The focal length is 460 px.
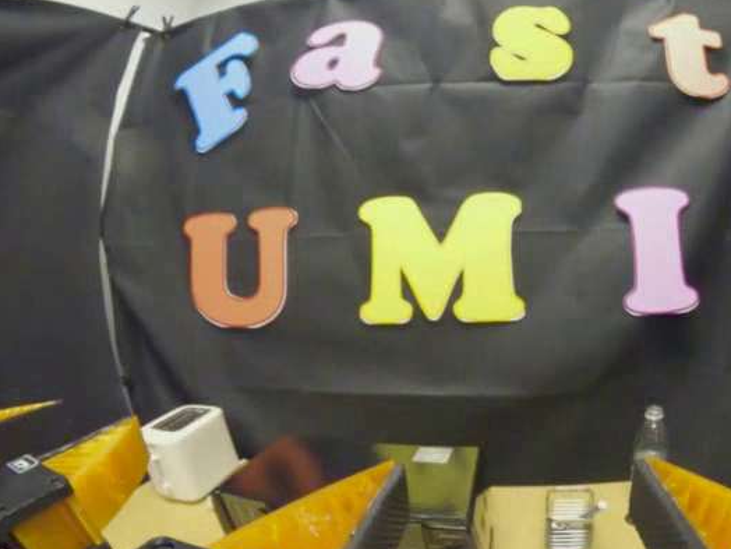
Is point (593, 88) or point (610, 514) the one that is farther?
point (593, 88)

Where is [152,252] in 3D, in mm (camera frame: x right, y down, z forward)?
(-593, -73, 1112)

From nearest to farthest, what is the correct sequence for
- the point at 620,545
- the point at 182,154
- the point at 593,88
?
the point at 620,545, the point at 593,88, the point at 182,154

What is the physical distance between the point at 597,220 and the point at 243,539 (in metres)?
0.950

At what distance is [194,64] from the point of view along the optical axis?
1060mm

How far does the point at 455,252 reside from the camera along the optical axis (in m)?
0.953

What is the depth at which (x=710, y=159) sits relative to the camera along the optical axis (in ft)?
2.460

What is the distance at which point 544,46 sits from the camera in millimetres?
911

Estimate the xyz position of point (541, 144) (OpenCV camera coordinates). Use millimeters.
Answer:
(378, -340, 911)

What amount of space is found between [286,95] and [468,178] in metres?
0.534

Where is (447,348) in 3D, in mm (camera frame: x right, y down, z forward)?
(172, 181, 939)

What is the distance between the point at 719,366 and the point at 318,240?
0.978m

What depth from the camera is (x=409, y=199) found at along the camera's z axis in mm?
993

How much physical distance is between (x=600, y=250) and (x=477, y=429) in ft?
1.703

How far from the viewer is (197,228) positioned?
109.7 centimetres

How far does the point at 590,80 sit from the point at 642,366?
30.59 inches

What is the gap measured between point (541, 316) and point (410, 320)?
0.938 feet

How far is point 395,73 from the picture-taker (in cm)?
100.2

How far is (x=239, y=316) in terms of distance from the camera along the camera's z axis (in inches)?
42.38

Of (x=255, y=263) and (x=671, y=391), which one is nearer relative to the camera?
(x=671, y=391)

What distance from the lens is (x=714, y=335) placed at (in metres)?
0.745

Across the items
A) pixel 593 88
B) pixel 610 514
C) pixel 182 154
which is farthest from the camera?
pixel 182 154

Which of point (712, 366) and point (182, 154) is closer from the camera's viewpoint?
point (712, 366)
